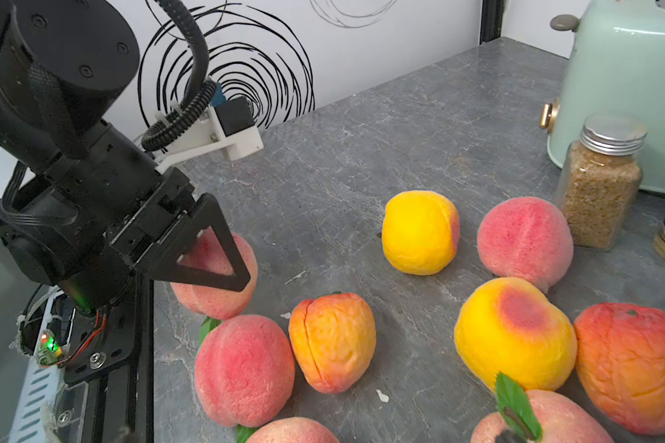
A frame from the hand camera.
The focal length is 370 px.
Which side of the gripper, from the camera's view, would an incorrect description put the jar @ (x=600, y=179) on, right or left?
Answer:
Left
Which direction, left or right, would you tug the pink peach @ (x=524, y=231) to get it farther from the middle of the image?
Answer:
Right
